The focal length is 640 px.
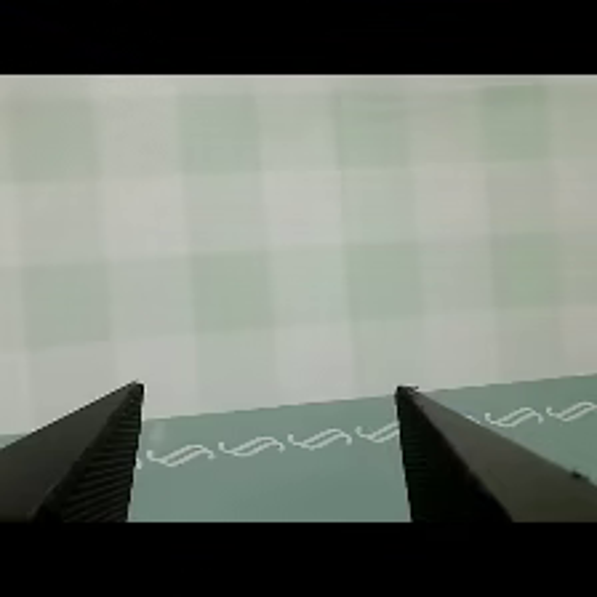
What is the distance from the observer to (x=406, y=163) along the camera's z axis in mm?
331

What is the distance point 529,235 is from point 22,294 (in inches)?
10.21

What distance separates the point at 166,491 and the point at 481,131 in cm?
24.5

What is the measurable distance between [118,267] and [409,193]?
15.2 cm

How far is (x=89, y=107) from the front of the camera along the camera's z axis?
308 millimetres

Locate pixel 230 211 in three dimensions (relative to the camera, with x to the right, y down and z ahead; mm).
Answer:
(-24, -48, 318)

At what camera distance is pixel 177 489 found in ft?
1.022

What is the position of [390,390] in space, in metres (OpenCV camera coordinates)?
(0.058, 0.042, 0.329)

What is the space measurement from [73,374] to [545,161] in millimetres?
268

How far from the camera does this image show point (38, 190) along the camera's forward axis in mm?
304

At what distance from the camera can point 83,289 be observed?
12.07 inches

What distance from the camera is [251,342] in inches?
12.54

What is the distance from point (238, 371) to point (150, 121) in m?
0.130

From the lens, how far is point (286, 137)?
32.2 centimetres

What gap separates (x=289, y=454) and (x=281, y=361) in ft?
0.154

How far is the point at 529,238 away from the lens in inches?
13.44

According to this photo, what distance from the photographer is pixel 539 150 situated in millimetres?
343

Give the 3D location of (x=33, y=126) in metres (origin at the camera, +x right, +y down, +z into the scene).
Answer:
(-0.116, -0.087, 0.304)
